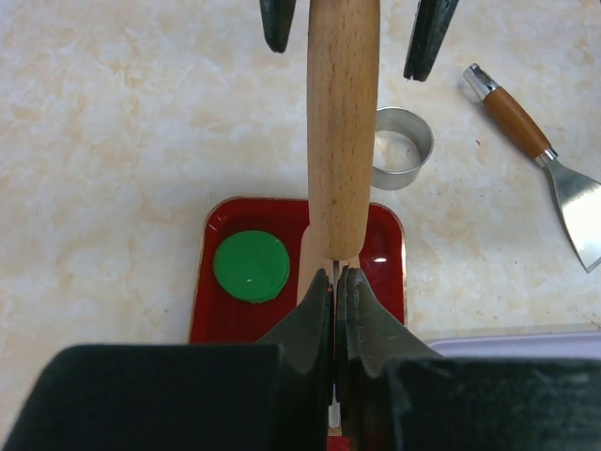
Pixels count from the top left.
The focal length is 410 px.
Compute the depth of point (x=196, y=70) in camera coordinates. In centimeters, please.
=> It's 42.9 centimeters away.
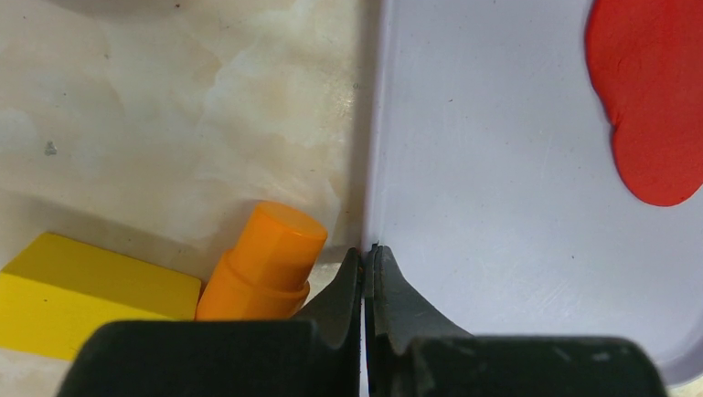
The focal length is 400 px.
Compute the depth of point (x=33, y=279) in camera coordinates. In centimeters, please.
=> It's 10.9 centimeters away.
